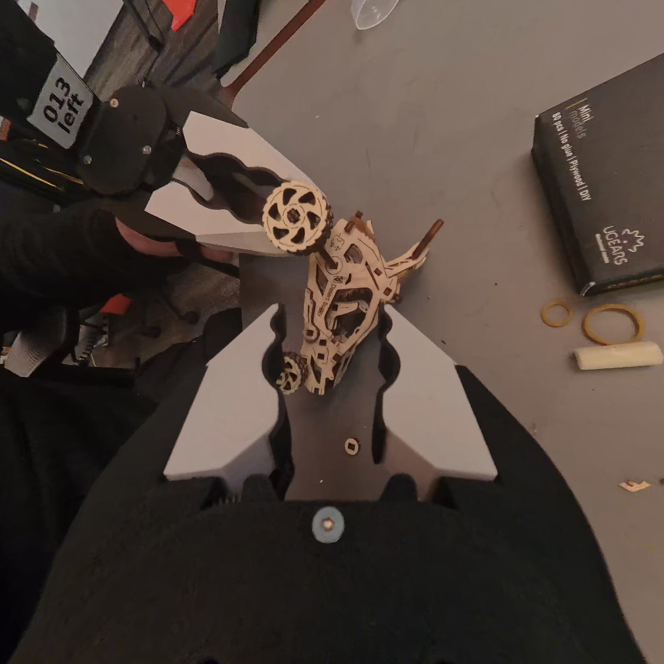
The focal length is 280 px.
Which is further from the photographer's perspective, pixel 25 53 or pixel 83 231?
pixel 83 231

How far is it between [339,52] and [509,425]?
34.9 centimetres

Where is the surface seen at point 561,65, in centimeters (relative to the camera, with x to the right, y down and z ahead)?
(13.1, -15.2, 15.9)

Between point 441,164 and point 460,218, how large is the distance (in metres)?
0.044

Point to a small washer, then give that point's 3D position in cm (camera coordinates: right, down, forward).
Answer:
(352, 446), at (1.4, 7.8, 19.0)

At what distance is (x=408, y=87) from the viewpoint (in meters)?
0.214

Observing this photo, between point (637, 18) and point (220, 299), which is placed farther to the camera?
point (220, 299)

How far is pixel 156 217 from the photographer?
173mm

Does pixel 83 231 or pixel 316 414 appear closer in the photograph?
pixel 316 414

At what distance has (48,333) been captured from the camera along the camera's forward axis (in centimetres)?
31.4

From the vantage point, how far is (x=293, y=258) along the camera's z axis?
0.823 ft

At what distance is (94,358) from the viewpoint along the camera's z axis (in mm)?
2194

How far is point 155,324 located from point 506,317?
2065 mm

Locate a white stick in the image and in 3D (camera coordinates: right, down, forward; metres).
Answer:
(618,356), at (0.123, 0.010, 0.120)

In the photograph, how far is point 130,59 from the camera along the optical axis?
2.997 metres

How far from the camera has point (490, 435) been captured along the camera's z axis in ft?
0.229

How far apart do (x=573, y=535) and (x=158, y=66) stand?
3806 mm

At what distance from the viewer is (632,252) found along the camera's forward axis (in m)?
0.113

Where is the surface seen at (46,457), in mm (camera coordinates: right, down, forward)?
(-199, 88, 194)
